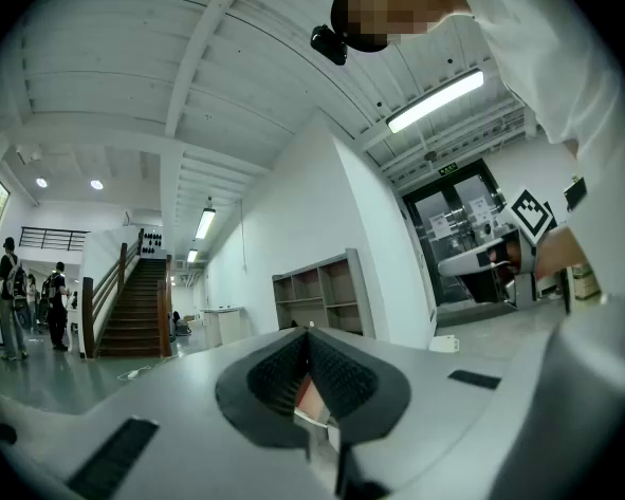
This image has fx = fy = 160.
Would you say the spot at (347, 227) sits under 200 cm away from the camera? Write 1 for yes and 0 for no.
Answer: 1
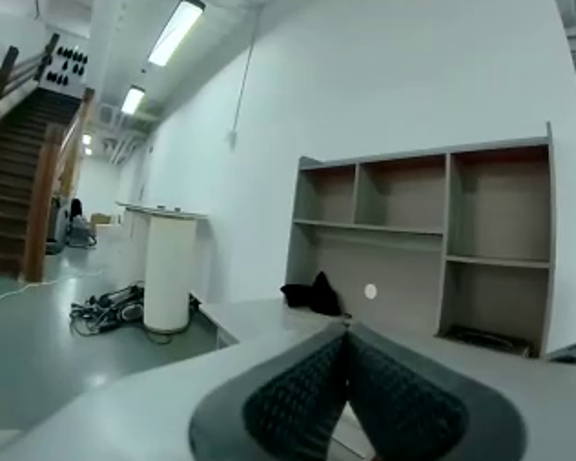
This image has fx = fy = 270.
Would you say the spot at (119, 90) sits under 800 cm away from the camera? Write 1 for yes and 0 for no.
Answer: 1
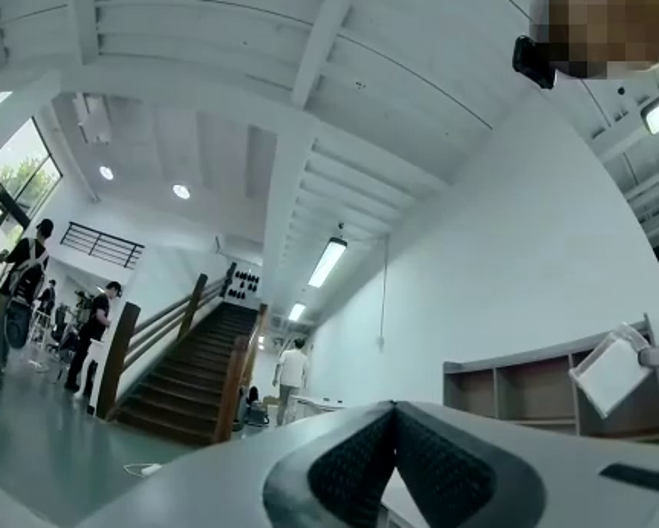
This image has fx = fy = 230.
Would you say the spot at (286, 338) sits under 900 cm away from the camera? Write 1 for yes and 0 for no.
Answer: 1
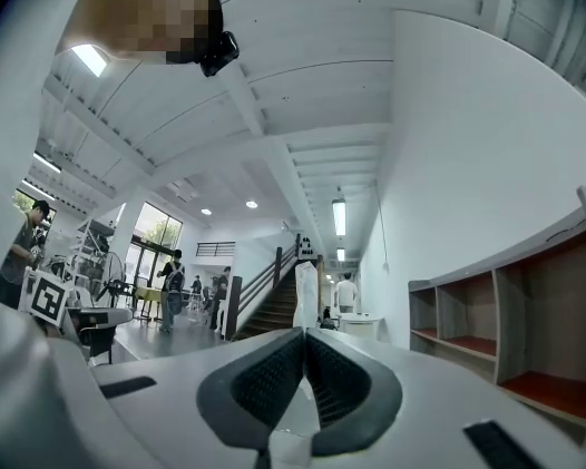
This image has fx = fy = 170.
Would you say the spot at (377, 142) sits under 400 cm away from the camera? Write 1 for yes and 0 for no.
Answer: 1
